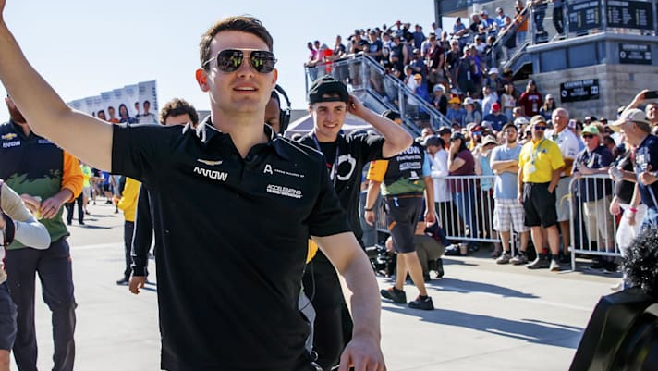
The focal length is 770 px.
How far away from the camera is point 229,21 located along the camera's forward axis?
2549 mm

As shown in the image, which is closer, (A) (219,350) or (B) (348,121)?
(A) (219,350)

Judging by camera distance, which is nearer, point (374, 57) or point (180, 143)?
point (180, 143)

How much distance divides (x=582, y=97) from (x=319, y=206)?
58.7ft

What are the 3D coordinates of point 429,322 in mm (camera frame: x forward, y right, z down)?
(7653, 975, 1339)

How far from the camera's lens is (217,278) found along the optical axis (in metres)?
2.31

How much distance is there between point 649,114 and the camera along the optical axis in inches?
380

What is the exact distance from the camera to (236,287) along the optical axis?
2.32 metres

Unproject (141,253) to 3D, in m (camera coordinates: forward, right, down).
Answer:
(5.04, -1.24, 0.45)

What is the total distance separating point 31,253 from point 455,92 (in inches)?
649

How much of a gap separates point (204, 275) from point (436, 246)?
778cm

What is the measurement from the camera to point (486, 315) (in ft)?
25.8

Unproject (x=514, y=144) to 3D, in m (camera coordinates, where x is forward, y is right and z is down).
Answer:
(11.77, 2.73, -0.60)

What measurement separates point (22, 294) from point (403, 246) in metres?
4.27

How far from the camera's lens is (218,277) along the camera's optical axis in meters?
2.31

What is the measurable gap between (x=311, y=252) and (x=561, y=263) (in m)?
7.72

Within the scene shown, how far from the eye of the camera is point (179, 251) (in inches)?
92.5

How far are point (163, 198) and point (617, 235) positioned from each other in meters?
7.18

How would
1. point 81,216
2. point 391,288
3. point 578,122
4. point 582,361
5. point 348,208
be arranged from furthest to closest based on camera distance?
1. point 81,216
2. point 578,122
3. point 391,288
4. point 348,208
5. point 582,361

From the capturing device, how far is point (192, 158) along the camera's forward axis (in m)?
2.36

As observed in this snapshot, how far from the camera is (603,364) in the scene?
1977 mm

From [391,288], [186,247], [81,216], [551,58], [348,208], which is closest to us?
[186,247]
